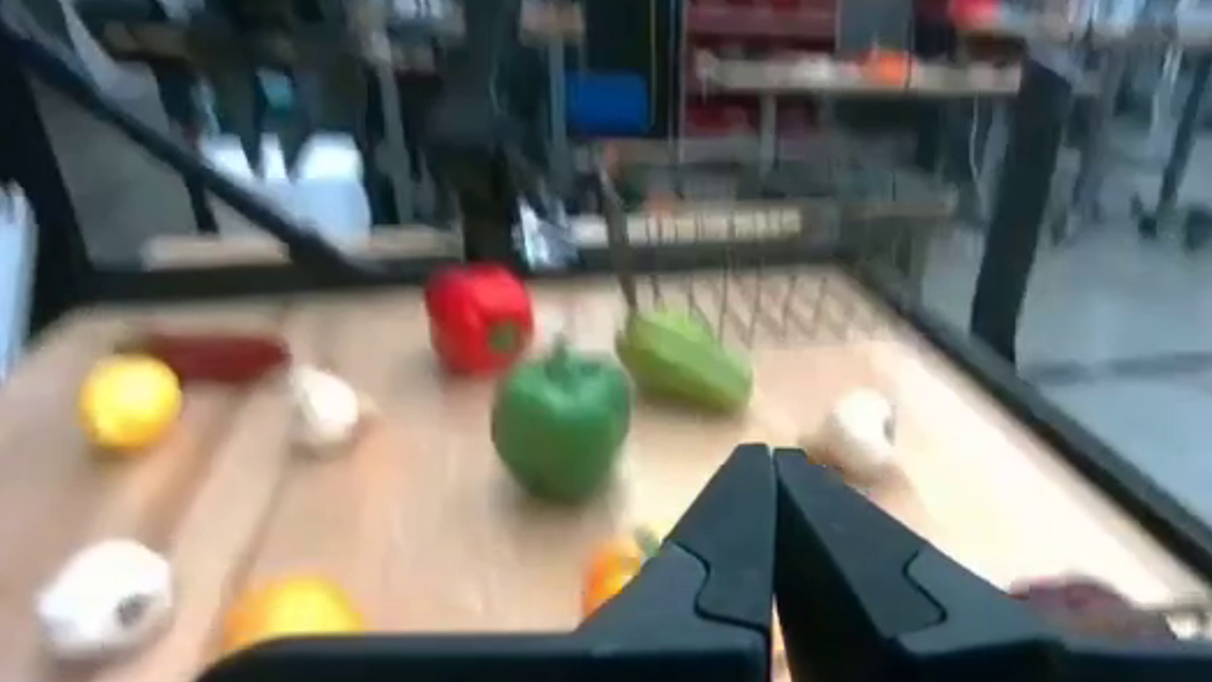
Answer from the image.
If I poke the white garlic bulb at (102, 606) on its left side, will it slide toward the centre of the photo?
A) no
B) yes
B)
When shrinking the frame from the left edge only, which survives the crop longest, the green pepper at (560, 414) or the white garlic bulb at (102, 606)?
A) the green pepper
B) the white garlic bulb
A)
